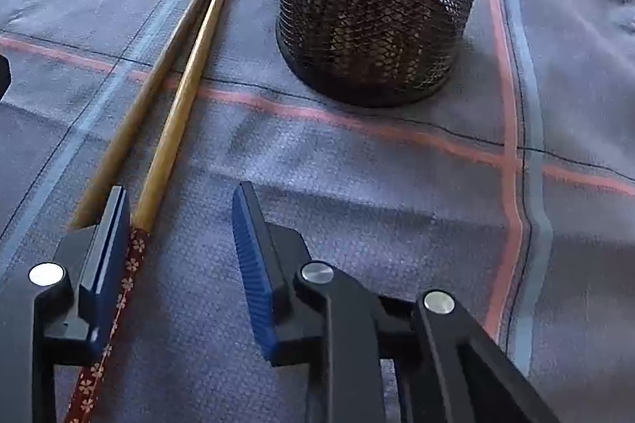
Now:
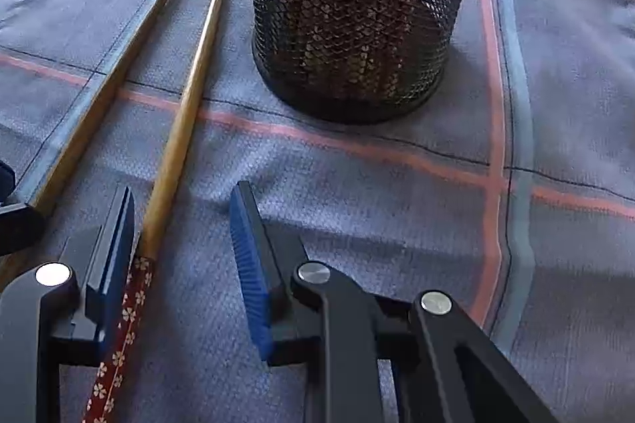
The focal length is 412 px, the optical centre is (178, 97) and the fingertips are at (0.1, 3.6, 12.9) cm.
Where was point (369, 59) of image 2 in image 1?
[393, 43]
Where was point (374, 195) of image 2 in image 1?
[400, 172]
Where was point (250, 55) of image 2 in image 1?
[275, 44]
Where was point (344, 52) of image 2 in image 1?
[370, 36]
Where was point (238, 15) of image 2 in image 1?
[261, 7]
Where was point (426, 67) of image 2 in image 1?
[442, 55]
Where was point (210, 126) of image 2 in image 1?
[241, 108]
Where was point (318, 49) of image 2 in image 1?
[346, 33]
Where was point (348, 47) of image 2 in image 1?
[373, 32]
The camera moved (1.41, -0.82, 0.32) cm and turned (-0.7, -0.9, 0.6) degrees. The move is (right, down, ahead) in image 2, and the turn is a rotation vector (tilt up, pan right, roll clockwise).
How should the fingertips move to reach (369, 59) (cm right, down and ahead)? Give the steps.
Match in image 1: (393, 43)
Lens distortion: too large to triangulate
Depth: about 11.6 cm
Right of the camera: about 5.8 cm
Down from the camera: about -1.2 cm
Offset = (right, down, depth) - fingertips = (5.8, -1.2, 11.6) - (0.1, 3.6, 12.9) = (5.7, -4.8, -1.3) cm
Between the fingers? no
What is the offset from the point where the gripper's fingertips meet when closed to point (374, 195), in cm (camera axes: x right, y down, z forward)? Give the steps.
Match in image 1: (400, 172)
Lens distortion: too large to triangulate
Depth: about 11.5 cm
Right of the camera: about 6.1 cm
Down from the camera: about 3.1 cm
Offset = (right, down, depth) - fingertips = (6.1, 3.1, 11.5) - (0.1, 3.6, 12.9) = (6.0, -0.5, -1.4) cm
Between the fingers? no
